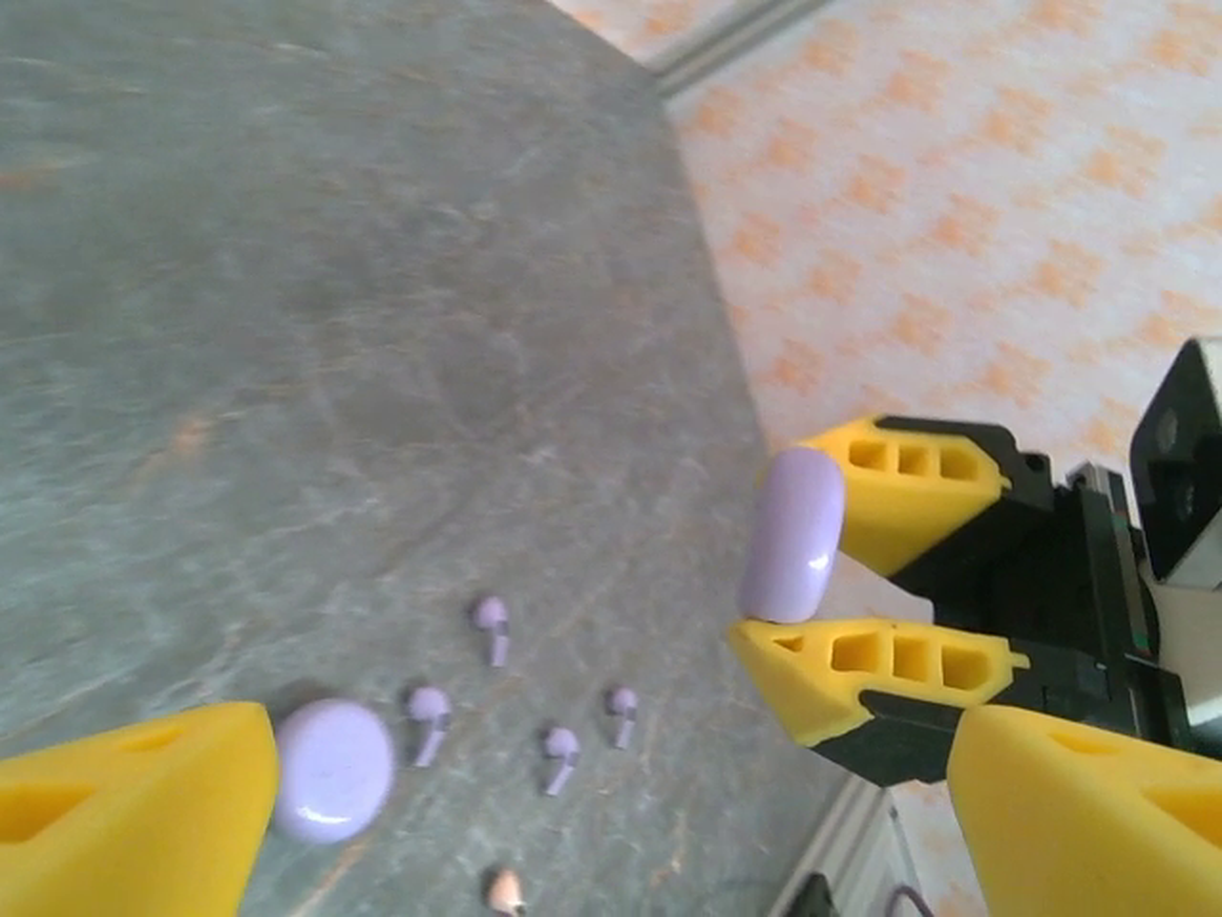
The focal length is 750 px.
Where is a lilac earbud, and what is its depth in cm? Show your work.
Position in the image: (426, 705)
Endpoints: (428, 686), (428, 765)
Apparent span = 765 - 686 = 79 px
True span ≈ 3.2 cm
Depth = focal length · true span / apparent span = 750 · 3.2 / 79 = 30.4 cm
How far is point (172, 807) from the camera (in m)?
0.075
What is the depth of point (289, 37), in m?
0.367
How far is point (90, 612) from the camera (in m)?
0.235
